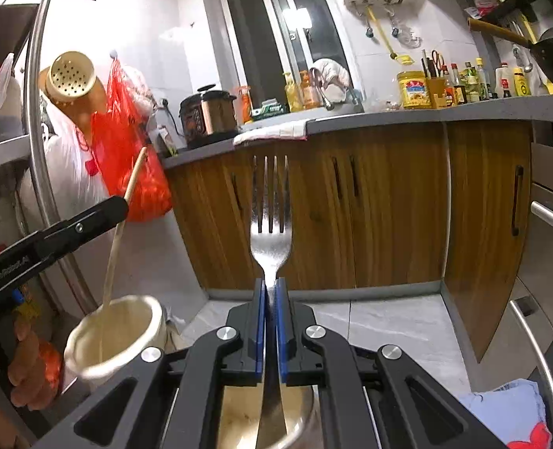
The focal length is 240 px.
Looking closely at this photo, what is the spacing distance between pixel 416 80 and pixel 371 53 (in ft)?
1.116

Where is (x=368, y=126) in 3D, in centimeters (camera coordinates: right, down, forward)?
(32.1, -34.0, 74.5)

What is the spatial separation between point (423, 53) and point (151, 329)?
1.435 meters

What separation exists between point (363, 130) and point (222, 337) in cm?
83.8

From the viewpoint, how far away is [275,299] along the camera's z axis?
0.360 feet

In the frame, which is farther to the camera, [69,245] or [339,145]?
[339,145]

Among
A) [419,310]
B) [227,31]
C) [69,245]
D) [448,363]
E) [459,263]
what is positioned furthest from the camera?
[227,31]

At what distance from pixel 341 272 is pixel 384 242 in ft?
0.739

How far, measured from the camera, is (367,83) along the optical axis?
3.672ft

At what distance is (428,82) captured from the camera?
868 mm

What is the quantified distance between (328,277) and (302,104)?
0.993 m

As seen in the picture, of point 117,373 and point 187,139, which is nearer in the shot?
point 117,373

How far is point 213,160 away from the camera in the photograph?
37.17 inches

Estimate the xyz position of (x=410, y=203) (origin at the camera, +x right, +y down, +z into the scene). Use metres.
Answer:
(0.500, -0.078, 0.799)

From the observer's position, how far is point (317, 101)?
4.235ft

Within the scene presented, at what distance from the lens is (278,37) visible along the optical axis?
1268mm

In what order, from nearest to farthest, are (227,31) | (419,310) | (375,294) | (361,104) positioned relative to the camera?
(419,310), (375,294), (361,104), (227,31)

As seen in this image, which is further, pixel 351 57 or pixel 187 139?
pixel 351 57

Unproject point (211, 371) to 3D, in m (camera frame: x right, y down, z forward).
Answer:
(-0.018, 0.043, 0.059)

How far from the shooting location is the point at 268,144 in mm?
865

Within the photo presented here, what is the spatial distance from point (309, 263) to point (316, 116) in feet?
2.757

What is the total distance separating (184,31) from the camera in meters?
1.119

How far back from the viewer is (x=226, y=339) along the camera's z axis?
0.074 meters
